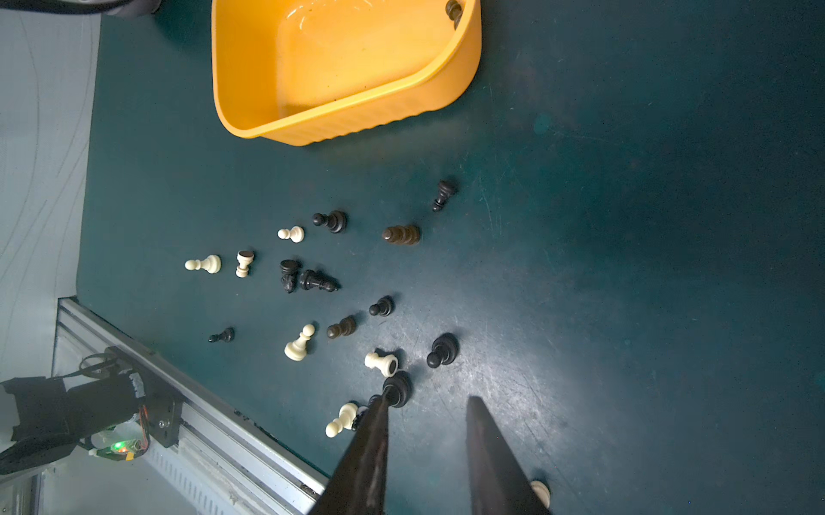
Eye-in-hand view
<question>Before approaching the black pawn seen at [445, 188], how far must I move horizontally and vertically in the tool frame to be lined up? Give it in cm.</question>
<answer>The in-plane displacement from the gripper axis to the black pawn seen at [445, 188] amounts to 2.1 centimeters right and 2.6 centimeters up.</answer>
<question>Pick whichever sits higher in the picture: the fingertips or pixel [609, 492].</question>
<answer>The fingertips are higher in the picture.</answer>
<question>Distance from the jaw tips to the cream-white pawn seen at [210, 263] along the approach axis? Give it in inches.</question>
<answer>9.9 inches ahead.</answer>
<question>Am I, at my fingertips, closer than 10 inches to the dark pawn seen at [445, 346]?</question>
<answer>Yep.</answer>
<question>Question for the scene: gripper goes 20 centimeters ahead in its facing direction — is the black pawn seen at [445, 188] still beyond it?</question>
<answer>Nope.</answer>
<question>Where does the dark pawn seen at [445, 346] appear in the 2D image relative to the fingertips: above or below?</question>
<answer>In the 2D image, the dark pawn seen at [445, 346] is above the fingertips.</answer>
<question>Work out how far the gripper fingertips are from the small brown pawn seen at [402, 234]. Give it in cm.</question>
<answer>Around 15.6 centimeters to the small brown pawn seen at [402, 234].</answer>
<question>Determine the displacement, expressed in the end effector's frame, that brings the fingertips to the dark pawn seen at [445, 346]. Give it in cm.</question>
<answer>The fingertips will meet the dark pawn seen at [445, 346] after a gripper-frame move of 2.1 centimeters right, 8.2 centimeters down and 11.8 centimeters forward.</answer>
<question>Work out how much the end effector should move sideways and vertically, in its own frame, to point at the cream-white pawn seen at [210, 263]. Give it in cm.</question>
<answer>Aligning the claw with the cream-white pawn seen at [210, 263] in the gripper frame takes 26.0 centimeters left and 8.4 centimeters down.</answer>
